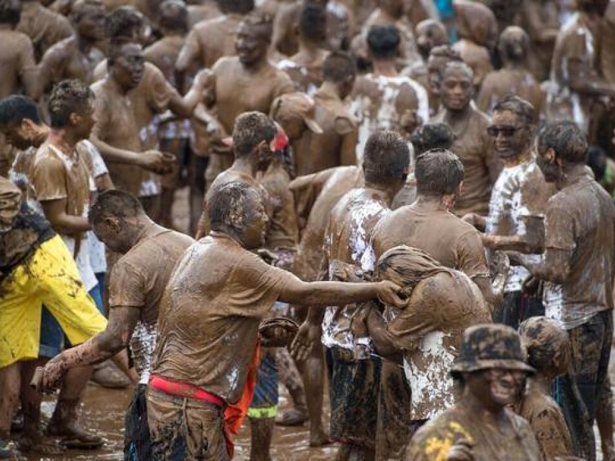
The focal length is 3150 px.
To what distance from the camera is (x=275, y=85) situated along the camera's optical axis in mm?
27361

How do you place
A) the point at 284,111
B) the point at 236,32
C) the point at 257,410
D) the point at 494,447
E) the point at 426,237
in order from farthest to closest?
the point at 236,32 → the point at 284,111 → the point at 257,410 → the point at 426,237 → the point at 494,447

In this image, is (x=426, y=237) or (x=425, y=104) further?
(x=425, y=104)

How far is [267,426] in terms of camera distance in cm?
1984

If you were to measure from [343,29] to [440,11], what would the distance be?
651 centimetres

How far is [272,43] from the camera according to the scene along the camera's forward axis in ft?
108

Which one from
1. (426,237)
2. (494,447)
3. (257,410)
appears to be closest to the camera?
(494,447)

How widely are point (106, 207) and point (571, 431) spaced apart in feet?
11.2

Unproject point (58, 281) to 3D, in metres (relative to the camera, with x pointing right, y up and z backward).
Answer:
(-1.59, -0.32, -20.05)

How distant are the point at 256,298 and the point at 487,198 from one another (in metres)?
8.42

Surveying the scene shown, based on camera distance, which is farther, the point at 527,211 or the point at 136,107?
the point at 136,107

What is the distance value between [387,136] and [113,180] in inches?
297

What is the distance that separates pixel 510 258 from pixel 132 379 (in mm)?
3257

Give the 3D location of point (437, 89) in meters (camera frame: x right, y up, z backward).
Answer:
(1.07, 1.17, -25.96)

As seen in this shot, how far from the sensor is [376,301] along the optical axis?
16514 millimetres

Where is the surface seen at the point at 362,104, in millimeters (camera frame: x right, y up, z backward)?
(494, 1128, -28030)

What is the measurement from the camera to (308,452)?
2123 centimetres

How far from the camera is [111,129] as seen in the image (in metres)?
25.4

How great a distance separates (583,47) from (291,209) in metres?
9.85

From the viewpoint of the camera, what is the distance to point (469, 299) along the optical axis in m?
15.6

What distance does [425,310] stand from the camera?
613 inches

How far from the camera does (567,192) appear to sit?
19369mm

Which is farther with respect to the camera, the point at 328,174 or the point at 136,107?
the point at 136,107
